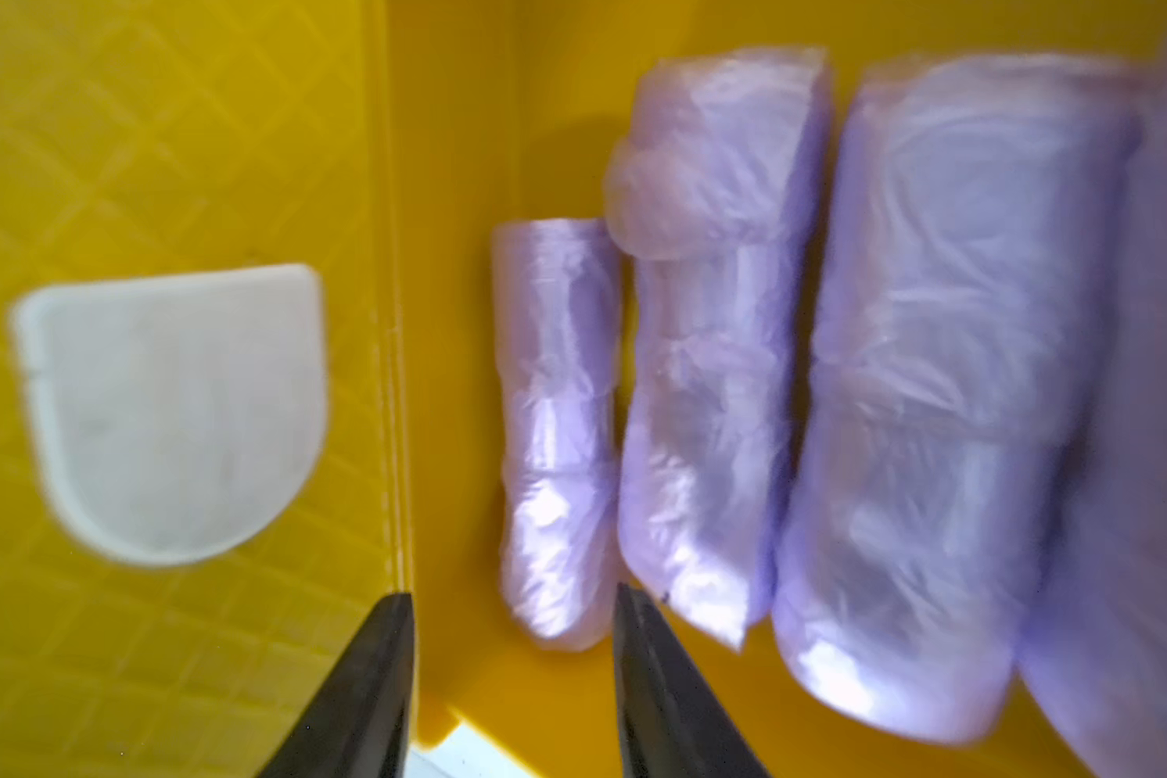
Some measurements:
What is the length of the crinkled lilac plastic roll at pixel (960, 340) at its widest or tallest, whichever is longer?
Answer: 10.1 cm
